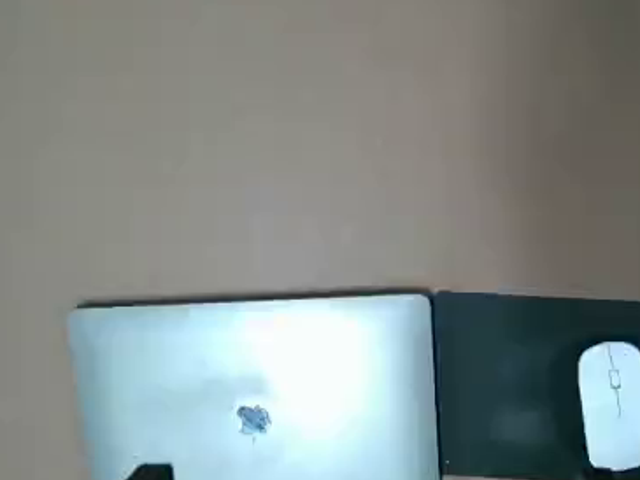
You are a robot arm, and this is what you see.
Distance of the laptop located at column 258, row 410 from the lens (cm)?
58.5 centimetres

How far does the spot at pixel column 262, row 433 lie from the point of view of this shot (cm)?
58.7 centimetres

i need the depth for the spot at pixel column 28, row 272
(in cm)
61.0 centimetres

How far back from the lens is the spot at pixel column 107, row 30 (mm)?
568 millimetres

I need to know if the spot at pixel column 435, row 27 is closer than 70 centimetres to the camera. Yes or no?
yes

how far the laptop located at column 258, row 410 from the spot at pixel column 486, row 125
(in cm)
30.3 centimetres

